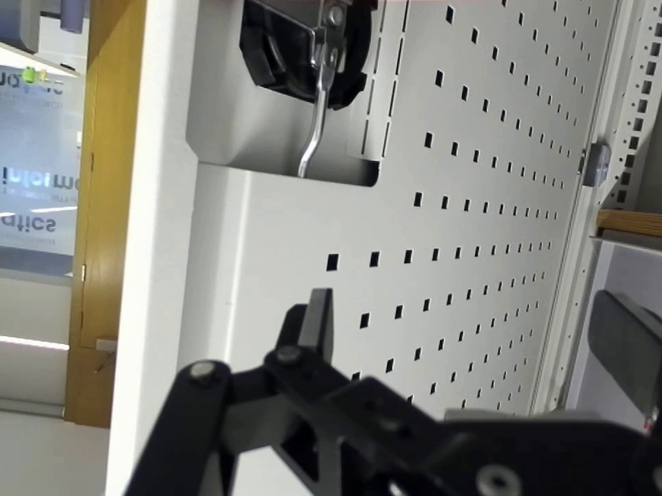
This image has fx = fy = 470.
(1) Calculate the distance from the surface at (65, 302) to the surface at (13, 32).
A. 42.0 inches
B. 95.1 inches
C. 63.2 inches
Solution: C
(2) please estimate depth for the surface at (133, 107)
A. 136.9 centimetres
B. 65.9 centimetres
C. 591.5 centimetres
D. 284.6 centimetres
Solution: D
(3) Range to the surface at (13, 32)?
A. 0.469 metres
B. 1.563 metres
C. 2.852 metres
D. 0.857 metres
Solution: C
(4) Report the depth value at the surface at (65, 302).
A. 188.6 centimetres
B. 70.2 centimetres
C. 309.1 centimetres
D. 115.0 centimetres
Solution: C
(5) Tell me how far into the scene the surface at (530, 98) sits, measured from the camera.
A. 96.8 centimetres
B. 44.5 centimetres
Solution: B
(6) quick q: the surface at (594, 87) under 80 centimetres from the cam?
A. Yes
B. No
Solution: A
